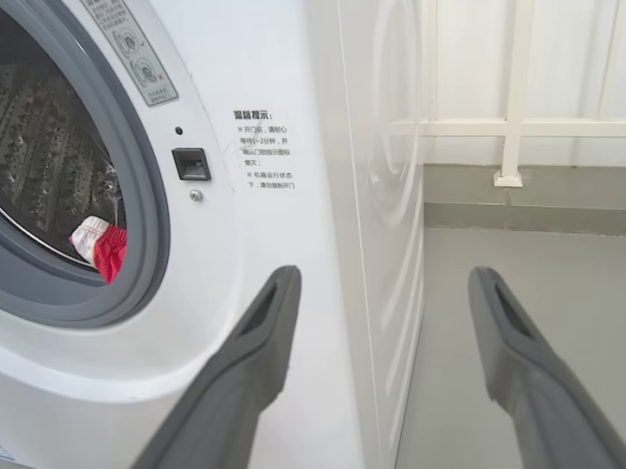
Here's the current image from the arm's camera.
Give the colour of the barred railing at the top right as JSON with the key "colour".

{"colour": "white"}

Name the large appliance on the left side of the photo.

It is a front-loading washing machine.

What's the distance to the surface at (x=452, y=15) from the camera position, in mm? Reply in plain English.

About 948 mm.

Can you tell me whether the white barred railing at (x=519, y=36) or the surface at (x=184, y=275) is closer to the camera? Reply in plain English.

Closer: the surface at (x=184, y=275)

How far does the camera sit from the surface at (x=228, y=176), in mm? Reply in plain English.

Estimated at 258 mm.

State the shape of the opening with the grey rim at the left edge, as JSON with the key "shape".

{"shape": "round"}

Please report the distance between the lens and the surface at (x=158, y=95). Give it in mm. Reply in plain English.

The camera is 267 mm from the surface at (x=158, y=95).

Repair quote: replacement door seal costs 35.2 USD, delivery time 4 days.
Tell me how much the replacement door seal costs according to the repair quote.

The replacement door seal costs 35.2 USD.

